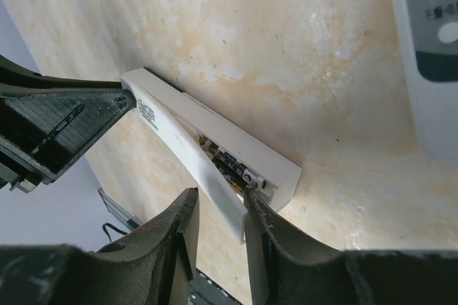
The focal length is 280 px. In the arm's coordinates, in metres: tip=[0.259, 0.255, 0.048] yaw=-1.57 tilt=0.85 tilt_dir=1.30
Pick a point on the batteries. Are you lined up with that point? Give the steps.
Batteries: pixel (229, 163)
Where the gripper would land, going straight down: (220, 192)
Error right in the picture ≈ -0.005 m (measured parallel to the ground, though from here the point appears right of the landing spot)
Error up in the picture ≈ 0.011 m
Picture right, in the arm's axes = (cos(yaw), sin(yaw)) = (cos(-1.57), sin(-1.57)) = (0.001, -1.000)
Picture up, in the arm's axes = (-sin(yaw), cos(yaw)) = (1.000, 0.001)
Move = error right × picture right + error up × picture up = -0.005 × (0.001, -1.000) + 0.011 × (1.000, 0.001) = (0.011, 0.005) m
Goal = tip + move = (0.259, 0.255) + (0.011, 0.005) = (0.270, 0.260) m
Length of the move = √(0.011² + 0.005²) = 0.012 m
Lined up (within 0.02 m)? 0.012 < 0.02, so yes
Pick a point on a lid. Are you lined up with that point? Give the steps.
Lid: pixel (212, 181)
Where the gripper would land, going straight down: (220, 192)
Error right in the picture ≈ -0.001 m
Error up in the picture ≈ 0.010 m
Picture right, in the arm's axes = (cos(yaw), sin(yaw)) = (cos(-1.57), sin(-1.57)) = (0.001, -1.000)
Picture up, in the arm's axes = (-sin(yaw), cos(yaw)) = (1.000, 0.001)
Move = error right × picture right + error up × picture up = -0.001 × (0.001, -1.000) + 0.010 × (1.000, 0.001) = (0.010, 0.001) m
Goal = tip + move = (0.259, 0.255) + (0.010, 0.001) = (0.269, 0.256) m
Length of the move = √(0.010² + 0.001²) = 0.010 m
Lined up (within 0.02 m)? 0.010 < 0.02, so yes
